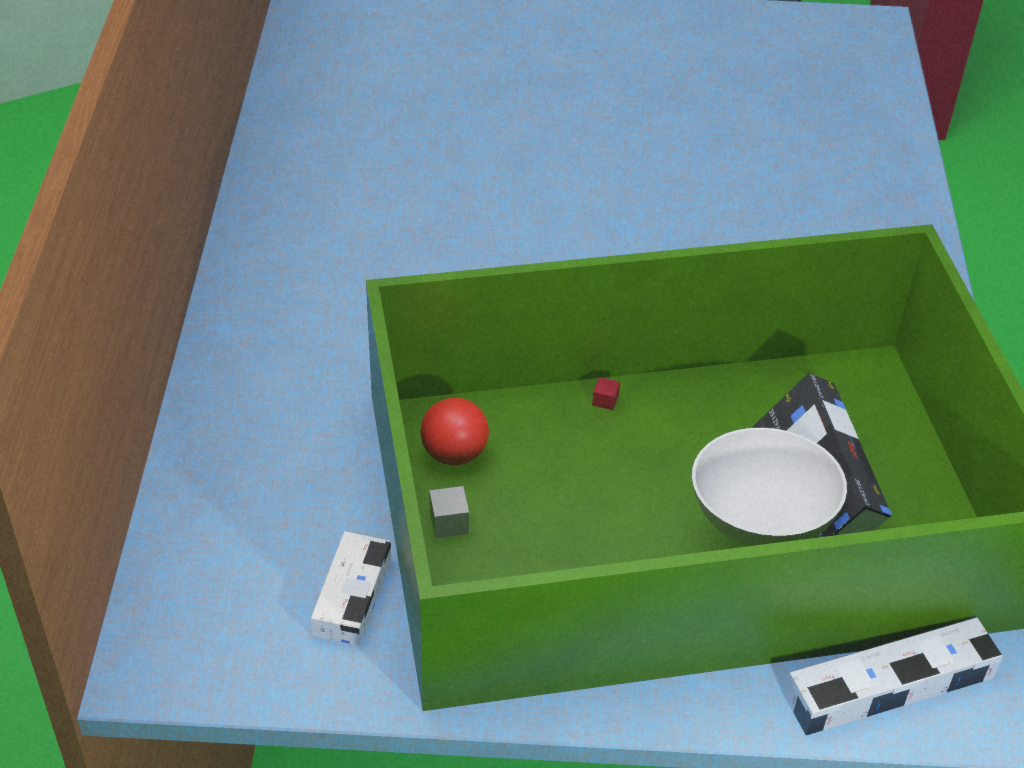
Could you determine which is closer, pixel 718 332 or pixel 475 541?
pixel 475 541

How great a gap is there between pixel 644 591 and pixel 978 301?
2022 millimetres

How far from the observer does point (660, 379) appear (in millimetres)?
1773

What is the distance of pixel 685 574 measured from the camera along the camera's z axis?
139.4cm

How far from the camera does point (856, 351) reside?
1.812 metres

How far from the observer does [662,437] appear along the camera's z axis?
1713mm

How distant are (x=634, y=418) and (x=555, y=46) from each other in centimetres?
69.9

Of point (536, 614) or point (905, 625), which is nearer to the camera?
point (536, 614)

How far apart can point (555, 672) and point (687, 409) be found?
1.282 ft

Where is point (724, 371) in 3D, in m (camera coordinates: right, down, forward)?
(0.234, -0.014, 1.784)

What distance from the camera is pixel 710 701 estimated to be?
149.1 cm

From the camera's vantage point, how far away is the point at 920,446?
5.625 ft

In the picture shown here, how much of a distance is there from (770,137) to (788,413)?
554 millimetres

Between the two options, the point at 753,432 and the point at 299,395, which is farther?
the point at 299,395

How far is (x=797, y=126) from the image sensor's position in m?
2.104

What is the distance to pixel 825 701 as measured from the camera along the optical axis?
1.449m

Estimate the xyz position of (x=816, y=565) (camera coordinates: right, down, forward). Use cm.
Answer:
(26.7, 15.9, 141.9)

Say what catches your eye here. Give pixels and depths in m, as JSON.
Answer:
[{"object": "box", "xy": [351, 588], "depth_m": 1.532}, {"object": "cube", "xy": [606, 393], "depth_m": 1.724}]
